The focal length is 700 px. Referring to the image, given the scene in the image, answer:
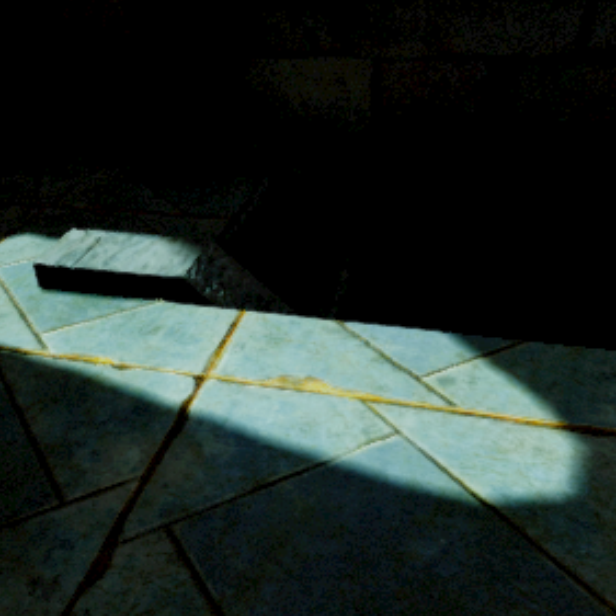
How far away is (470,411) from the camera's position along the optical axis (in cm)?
154

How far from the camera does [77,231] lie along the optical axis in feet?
7.17

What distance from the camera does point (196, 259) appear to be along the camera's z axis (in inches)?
79.1

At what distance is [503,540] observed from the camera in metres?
1.21

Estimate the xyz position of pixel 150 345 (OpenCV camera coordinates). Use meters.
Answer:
(-0.41, 0.10, 1.75)

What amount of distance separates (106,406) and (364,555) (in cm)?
69

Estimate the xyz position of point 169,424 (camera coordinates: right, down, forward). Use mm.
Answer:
(-304, 252, 1471)

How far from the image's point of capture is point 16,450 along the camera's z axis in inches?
54.2

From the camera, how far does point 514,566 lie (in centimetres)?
116

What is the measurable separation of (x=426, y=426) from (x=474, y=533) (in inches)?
12.0

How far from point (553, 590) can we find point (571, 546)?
11 centimetres

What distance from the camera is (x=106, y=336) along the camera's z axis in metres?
1.79

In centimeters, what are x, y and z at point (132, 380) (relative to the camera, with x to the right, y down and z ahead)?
(-42, 17, 161)

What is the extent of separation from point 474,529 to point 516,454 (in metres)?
0.23

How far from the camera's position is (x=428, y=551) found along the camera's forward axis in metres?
1.18

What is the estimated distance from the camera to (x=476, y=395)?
159cm
